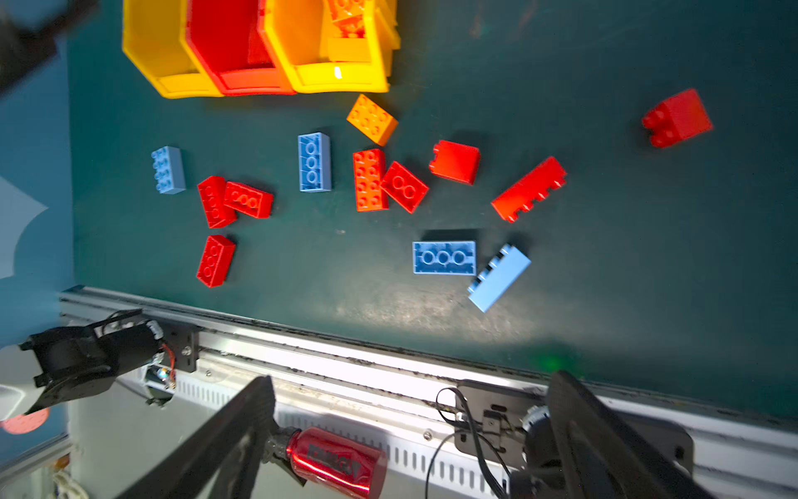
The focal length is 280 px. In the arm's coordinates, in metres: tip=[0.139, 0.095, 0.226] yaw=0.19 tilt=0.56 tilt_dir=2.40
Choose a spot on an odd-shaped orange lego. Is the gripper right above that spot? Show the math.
Odd-shaped orange lego: pixel (370, 118)
Spot straight below the gripper: (467, 277)
Offset right in the picture ≈ -0.105 m
Offset up in the picture ≈ 0.163 m
Picture right, in the arm's axes = (cos(yaw), sin(yaw)) = (cos(0.19), sin(0.19)) = (0.982, 0.189)
Picture up, in the arm's axes = (-sin(yaw), cos(yaw)) = (-0.189, 0.982)
Move = offset right × picture right + offset up × picture up = -0.105 × (0.982, 0.189) + 0.163 × (-0.189, 0.982) = (-0.134, 0.140) m
Goal = tip + move = (0.139, 0.095) + (-0.134, 0.140) = (0.005, 0.235) m
Distance to move = √((-0.134)² + 0.140²) = 0.194 m
Lined up (within 0.02 m)? 0.194 ≥ 0.02, so no
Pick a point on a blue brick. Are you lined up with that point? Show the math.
Blue brick: pixel (505, 267)
Spot straight below the gripper: (467, 277)
Offset right in the picture ≈ 0.037 m
Offset up in the picture ≈ 0.016 m
Picture right, in the arm's axes = (cos(yaw), sin(yaw)) = (cos(0.19), sin(0.19)) = (0.982, 0.189)
Picture up, in the arm's axes = (-sin(yaw), cos(yaw)) = (-0.189, 0.982)
Move = offset right × picture right + offset up × picture up = 0.037 × (0.982, 0.189) + 0.016 × (-0.189, 0.982) = (0.033, 0.023) m
Goal = tip + move = (0.139, 0.095) + (0.033, 0.023) = (0.172, 0.118) m
Distance to move = √(0.033² + 0.023²) = 0.040 m
Lined up (within 0.02 m)? 0.040 ≥ 0.02, so no
